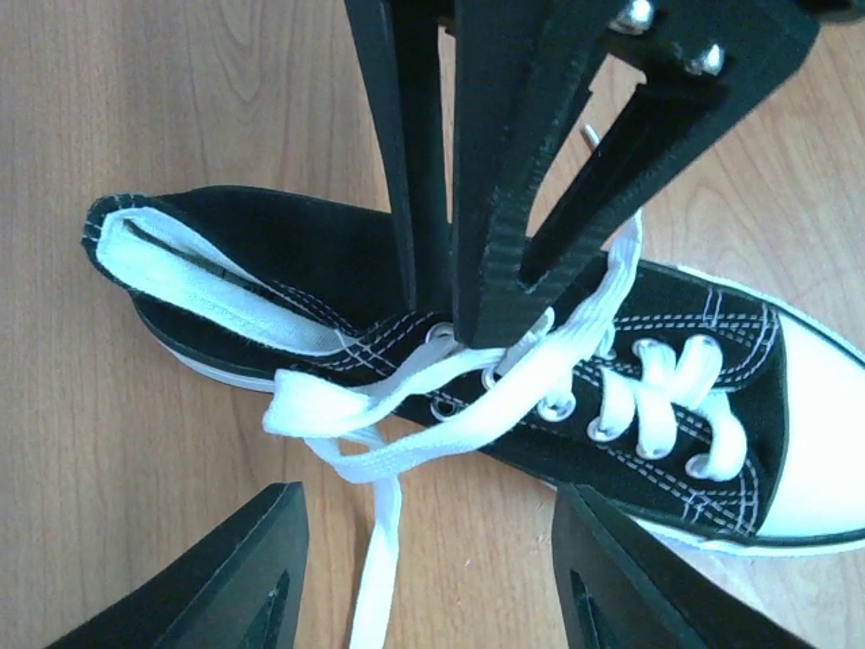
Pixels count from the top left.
Which way must the shoe @ (673, 391) move to reach the white sole @ (260, 384), left or right?
Answer: left
Does a 2.7cm forward stroke of the gripper carry the fingertips past the shoe @ (673, 391)? Return a boolean.
Answer: false
Would the gripper's fingertips be short of the white sole @ (260, 384) after a 20cm push forward? Return a boolean.
Answer: false
